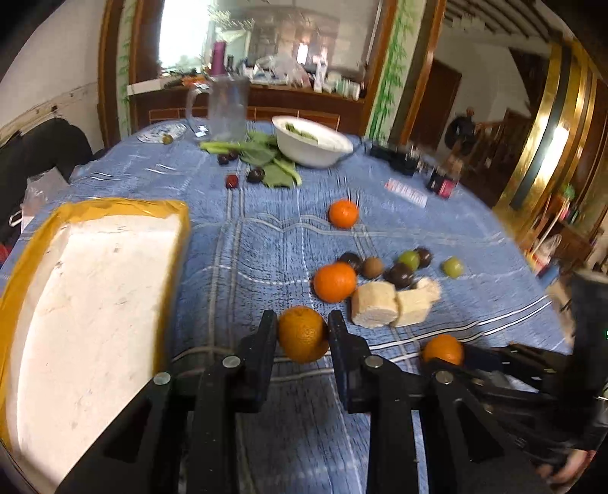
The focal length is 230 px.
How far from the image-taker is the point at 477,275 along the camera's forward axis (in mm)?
264

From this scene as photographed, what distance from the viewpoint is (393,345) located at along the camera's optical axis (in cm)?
17.7

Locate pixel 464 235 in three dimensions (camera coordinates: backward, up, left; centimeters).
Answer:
(-33.4, 3.6, -28.0)

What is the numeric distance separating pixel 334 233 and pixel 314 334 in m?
0.170

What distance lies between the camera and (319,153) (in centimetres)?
34.8

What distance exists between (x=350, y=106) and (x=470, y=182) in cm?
265.9

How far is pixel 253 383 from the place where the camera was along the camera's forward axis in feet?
0.227

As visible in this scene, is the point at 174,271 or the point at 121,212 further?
the point at 121,212

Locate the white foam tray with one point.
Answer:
(91, 296)

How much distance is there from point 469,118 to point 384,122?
2.287 metres

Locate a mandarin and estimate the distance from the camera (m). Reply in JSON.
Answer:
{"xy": [303, 334], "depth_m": 0.113}

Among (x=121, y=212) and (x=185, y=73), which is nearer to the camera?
(x=121, y=212)

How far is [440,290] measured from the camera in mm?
231

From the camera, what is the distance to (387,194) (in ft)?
1.217

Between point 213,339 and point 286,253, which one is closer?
point 213,339

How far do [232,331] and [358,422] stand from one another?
0.356ft

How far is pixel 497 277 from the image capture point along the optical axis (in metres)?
0.268

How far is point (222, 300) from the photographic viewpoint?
15.9cm

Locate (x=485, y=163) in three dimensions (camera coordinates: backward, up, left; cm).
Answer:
(-239.4, 132.5, -262.0)
